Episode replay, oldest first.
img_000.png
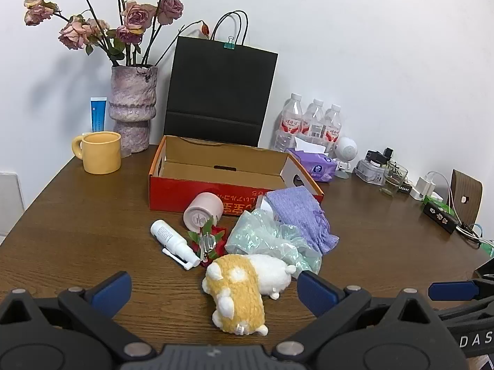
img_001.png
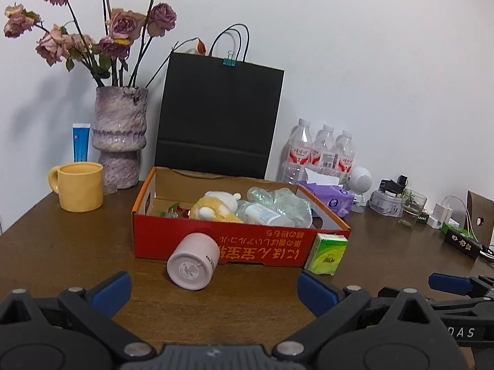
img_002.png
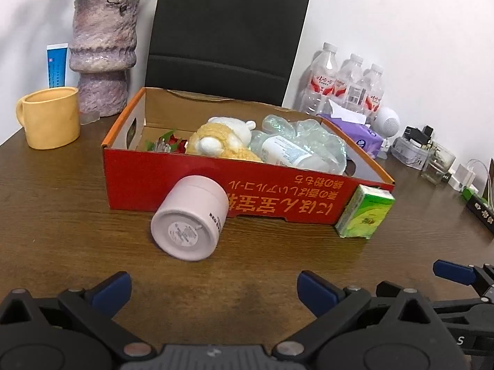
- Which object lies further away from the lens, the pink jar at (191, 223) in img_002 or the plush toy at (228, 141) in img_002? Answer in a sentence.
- When the pink jar at (191, 223) in img_002 and the plush toy at (228, 141) in img_002 are compared by camera distance, the farther is the plush toy.
